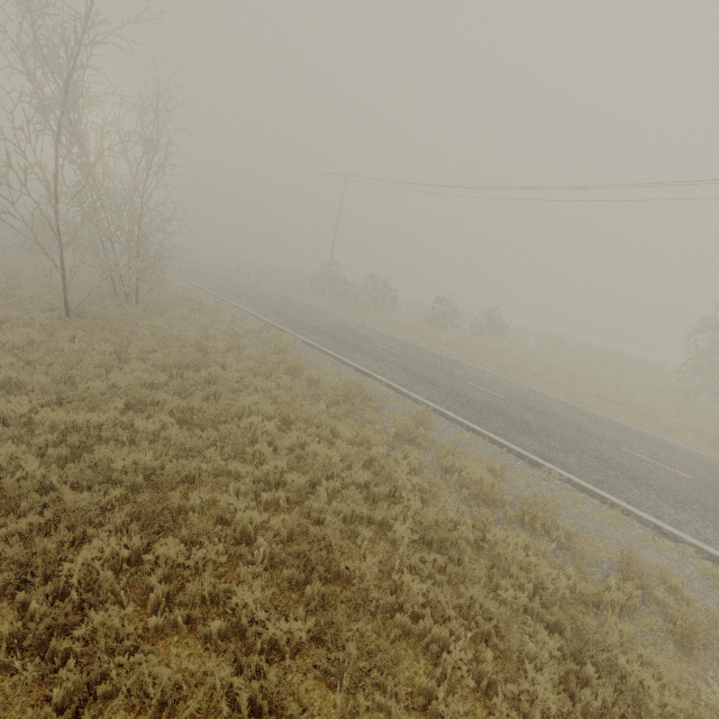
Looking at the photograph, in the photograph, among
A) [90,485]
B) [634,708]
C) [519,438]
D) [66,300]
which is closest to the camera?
[634,708]

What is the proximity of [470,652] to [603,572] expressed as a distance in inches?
131

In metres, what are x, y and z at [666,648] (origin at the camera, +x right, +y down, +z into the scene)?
(4.47, 4.21, 5.23)

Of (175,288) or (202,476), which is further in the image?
(175,288)

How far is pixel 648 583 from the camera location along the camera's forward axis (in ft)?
19.3

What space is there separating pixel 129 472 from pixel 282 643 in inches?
163

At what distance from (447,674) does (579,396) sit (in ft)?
54.0

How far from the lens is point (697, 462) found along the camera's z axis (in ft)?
38.2

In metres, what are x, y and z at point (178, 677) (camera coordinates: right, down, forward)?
(-1.84, 3.24, 3.65)

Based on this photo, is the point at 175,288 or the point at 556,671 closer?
the point at 556,671

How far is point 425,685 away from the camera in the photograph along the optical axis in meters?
4.17

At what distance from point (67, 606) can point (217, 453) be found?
361 centimetres

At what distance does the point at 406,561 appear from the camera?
5.77m

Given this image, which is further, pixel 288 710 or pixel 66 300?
pixel 66 300

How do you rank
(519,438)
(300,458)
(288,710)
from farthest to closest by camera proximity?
1. (519,438)
2. (300,458)
3. (288,710)

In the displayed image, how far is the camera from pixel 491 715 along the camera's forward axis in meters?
4.18

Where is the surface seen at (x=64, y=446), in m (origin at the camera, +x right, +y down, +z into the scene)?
(-5.65, 1.67, 6.88)

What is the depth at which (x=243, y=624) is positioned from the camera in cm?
439

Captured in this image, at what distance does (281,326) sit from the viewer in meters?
20.1

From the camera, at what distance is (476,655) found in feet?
15.7

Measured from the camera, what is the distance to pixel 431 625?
484 centimetres

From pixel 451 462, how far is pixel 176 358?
30.2ft
